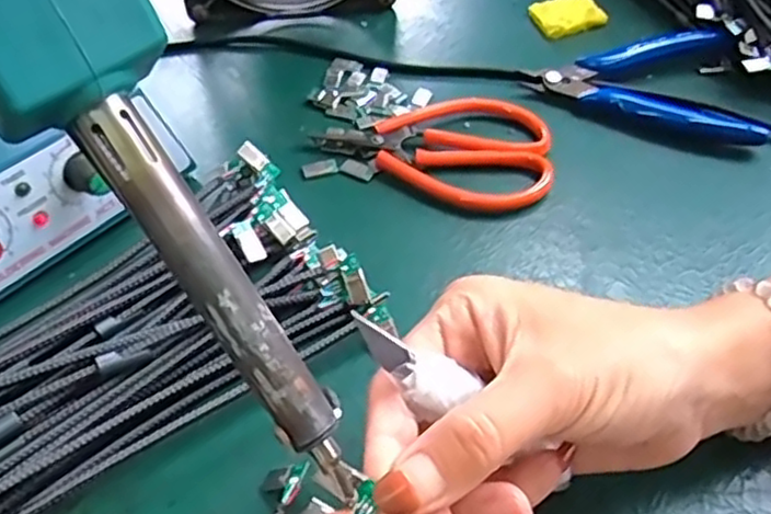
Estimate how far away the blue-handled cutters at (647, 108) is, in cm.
39.3
